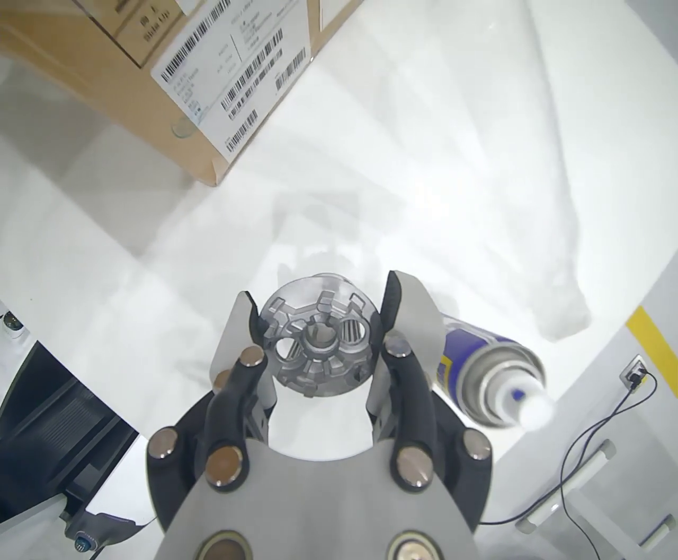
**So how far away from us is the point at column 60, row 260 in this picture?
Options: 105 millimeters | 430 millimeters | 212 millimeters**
212 millimeters

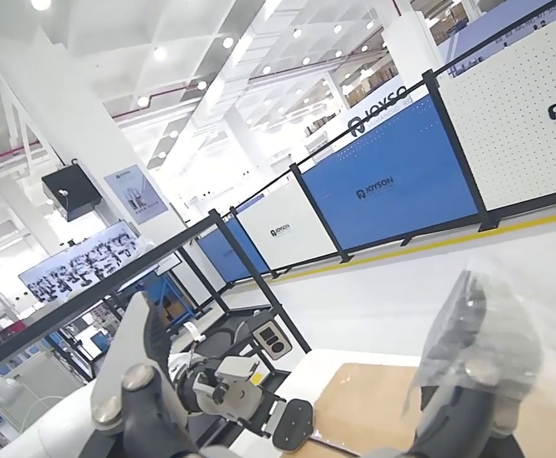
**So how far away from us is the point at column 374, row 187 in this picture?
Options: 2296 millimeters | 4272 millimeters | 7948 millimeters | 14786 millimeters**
2296 millimeters

